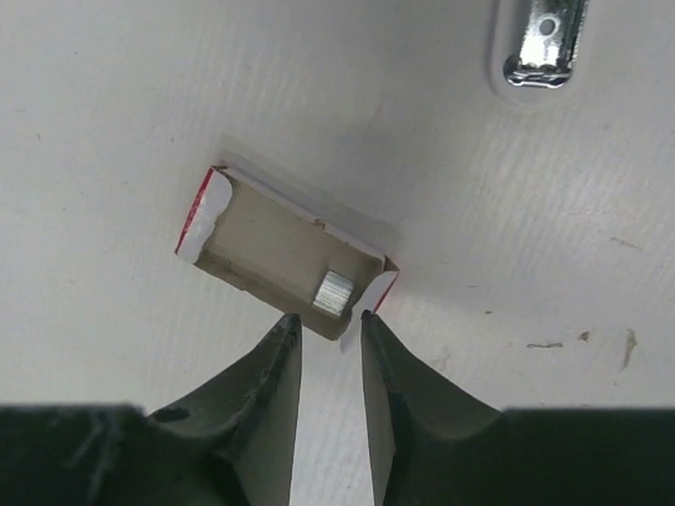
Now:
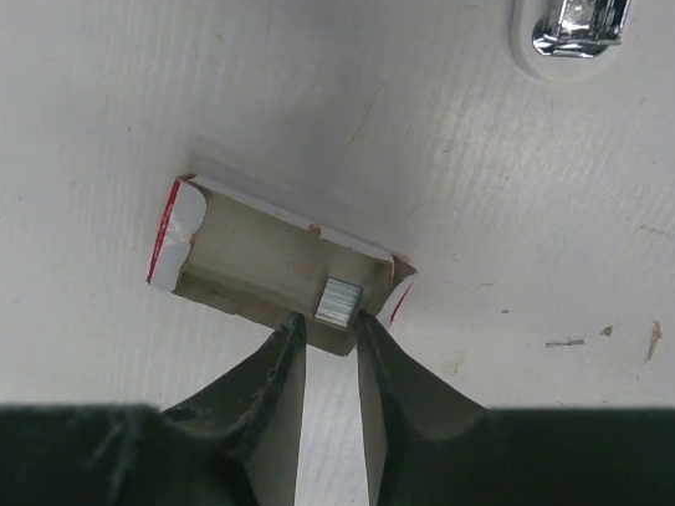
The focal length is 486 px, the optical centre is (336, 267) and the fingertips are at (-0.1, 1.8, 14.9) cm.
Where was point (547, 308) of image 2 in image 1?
[527, 312]
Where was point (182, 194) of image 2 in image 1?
[213, 181]
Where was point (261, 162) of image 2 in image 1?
[280, 162]
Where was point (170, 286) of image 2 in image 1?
[193, 258]
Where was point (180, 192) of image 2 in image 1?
[212, 179]
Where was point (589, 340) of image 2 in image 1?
[568, 343]
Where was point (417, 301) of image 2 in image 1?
[407, 298]
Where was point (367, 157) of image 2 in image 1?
[368, 166]
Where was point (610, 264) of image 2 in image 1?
[585, 272]
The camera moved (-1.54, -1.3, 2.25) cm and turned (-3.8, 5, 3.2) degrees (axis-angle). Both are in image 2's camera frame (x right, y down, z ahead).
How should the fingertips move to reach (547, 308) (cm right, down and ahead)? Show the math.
Same point in image 1: (527, 312)
Lens distortion: small
With the camera's turn undone = (527, 312) rotated by (3.8, -5, -3.2) degrees = (480, 270)
Shift in x = 480 − 547 = -67 px
Pixels from centre = 480 − 336 = 144 px
Depth = (focal length × move right − pixels from centre × move ahead) ÷ shift = (486 × (-1.54) − 144 × 2.25) ÷ (-67) = (-748.44 − 324) ÷ (-67) = -1072.44 ÷ (-67) = 16.0 cm
Right of the camera = (x − centre x) × depth ÷ focal length = (547 − 336) × 16.0 ÷ 486 = 6.9 cm
Down from the camera = (y − centre y) × depth ÷ focal length = (308 − 267) × 16.0 ÷ 486 = 1.3 cm
From the fingertips = (right, down, depth) − fingertips = (6.9, 1.3, 16.0) − (-0.1, 1.8, 14.9) = (7.0, -0.5, 1.1) cm
Between the fingers? no
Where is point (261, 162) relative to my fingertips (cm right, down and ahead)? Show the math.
Same point in image 1: (280, 162)
Lens distortion: small
With the camera's turn undone = (280, 162) rotated by (3.8, -5, -3.2) degrees = (228, 131)
Shift in x = 228 − 261 = -33 px
Pixels from centre = 228 − 336 = -108 px
Depth = (focal length × move right − pixels from centre × move ahead) ÷ shift = (486 × (-1.54) − (-108) × 2.25) ÷ (-33) = (-748.44 − (-243)) ÷ (-33) = -505.44 ÷ (-33) = 15.3 cm
Right of the camera = (x − centre x) × depth ÷ focal length = (261 − 336) × 15.3 ÷ 486 = -2.4 cm
Down from the camera = (y − centre y) × depth ÷ focal length = (162 − 267) × 15.3 ÷ 486 = -3.3 cm
From the fingertips = (right, down, depth) − fingertips = (-2.4, -3.3, 15.3) − (-0.1, 1.8, 14.9) = (-2.3, -5.1, 0.4) cm
Between the fingers? no
